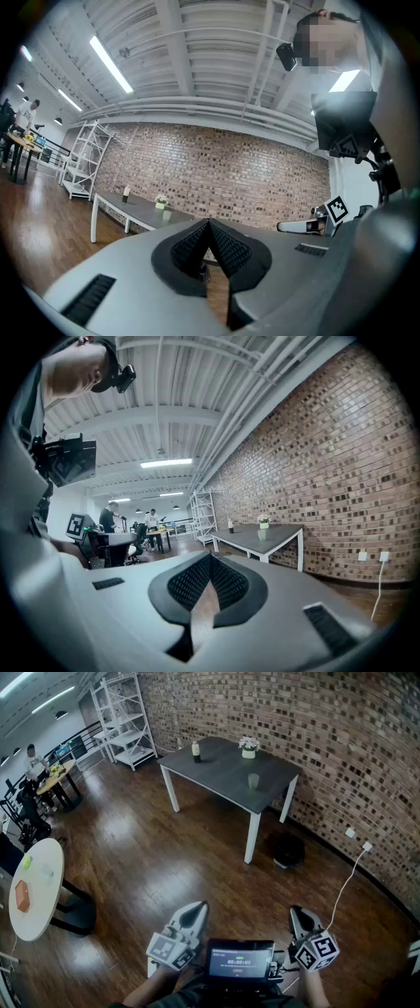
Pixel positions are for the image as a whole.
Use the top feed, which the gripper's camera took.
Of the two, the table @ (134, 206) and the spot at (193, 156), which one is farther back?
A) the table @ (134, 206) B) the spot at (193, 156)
B) the spot at (193, 156)
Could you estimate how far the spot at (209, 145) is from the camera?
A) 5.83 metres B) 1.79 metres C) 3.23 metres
B) 1.79 metres
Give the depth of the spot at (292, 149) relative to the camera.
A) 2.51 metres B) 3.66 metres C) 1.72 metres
C) 1.72 metres
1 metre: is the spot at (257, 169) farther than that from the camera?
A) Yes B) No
A) Yes
